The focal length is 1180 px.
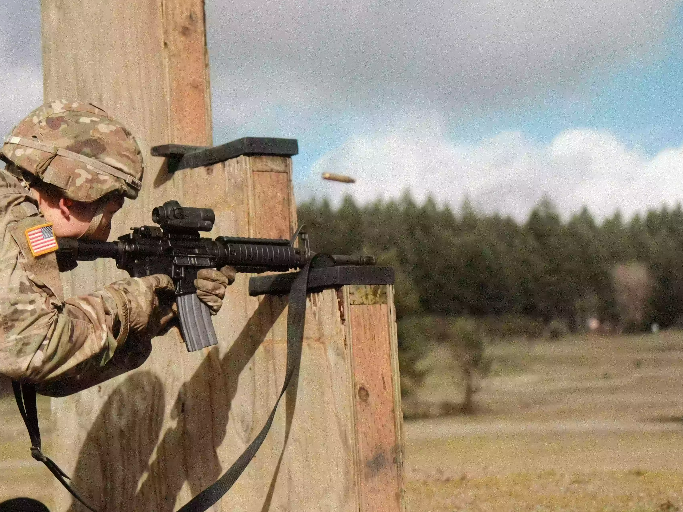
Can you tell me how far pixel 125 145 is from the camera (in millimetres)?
4085

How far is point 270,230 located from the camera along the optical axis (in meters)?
4.86

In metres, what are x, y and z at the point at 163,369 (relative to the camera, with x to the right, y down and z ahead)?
(-0.81, 0.51, 5.33)

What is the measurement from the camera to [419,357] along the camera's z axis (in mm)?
25381

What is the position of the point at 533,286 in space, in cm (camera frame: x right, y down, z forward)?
(990, 152, 6320)

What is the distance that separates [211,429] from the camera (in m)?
5.10

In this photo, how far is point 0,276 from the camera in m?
3.57

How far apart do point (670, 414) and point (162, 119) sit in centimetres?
1960

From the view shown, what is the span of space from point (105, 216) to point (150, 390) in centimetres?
138

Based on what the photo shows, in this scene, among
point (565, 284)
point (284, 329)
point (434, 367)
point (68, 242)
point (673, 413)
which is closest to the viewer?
point (68, 242)

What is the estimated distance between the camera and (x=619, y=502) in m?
6.98

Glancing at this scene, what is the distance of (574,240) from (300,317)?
69.9 metres

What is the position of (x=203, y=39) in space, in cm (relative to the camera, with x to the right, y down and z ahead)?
(-62, -98, 529)

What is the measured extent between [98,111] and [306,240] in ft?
3.46

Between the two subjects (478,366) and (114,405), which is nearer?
(114,405)

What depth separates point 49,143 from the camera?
4010 millimetres

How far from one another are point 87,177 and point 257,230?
984 mm

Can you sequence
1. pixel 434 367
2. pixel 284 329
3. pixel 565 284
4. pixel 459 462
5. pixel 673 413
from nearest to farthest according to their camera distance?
pixel 284 329 < pixel 459 462 < pixel 673 413 < pixel 434 367 < pixel 565 284

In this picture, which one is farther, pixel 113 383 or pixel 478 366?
pixel 478 366

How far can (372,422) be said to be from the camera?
15.4ft

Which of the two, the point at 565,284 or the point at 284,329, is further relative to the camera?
the point at 565,284

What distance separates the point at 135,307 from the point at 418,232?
69.5 m

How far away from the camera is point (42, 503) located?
19.3 feet
